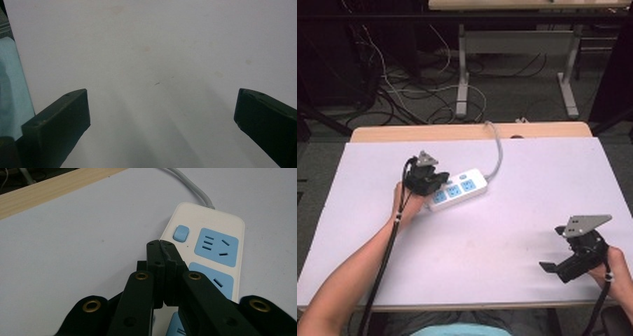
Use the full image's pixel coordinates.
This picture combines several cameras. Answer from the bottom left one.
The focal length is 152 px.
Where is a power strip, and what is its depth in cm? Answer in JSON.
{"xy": [206, 259], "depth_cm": 12.7}
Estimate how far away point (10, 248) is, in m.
0.165
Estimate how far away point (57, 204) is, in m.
0.209
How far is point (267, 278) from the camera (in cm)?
15.1
